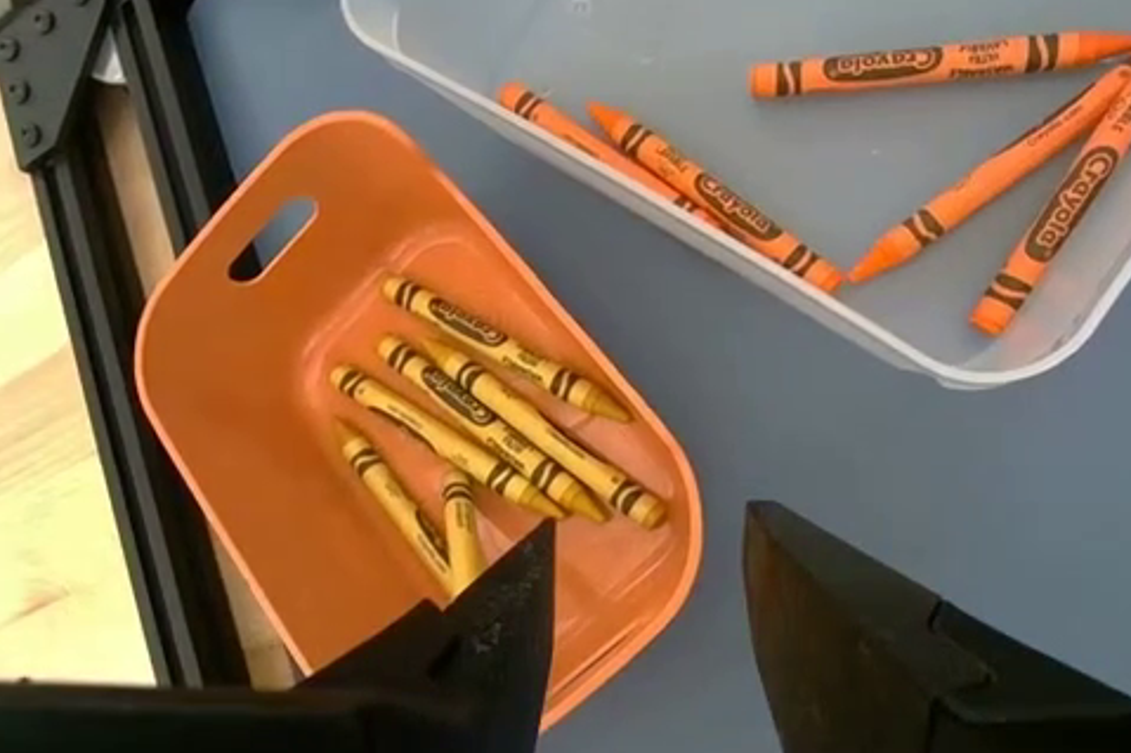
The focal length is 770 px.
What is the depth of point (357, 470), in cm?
24.4
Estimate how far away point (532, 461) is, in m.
0.223
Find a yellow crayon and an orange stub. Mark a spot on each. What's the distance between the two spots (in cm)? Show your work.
Yellow crayon: pixel (407, 293), depth ~ 23.7 cm
Orange stub: pixel (655, 152), depth ~ 22.0 cm
Offset across the image ~ 8.4 cm
Depth offset = 23.7 - 22.0 = 1.7 cm
Distance = sqrt(offset across the image**2 + depth offset**2) = sqrt(8.4**2 + 1.7**2) = 8.6 cm
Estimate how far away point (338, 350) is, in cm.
25.5
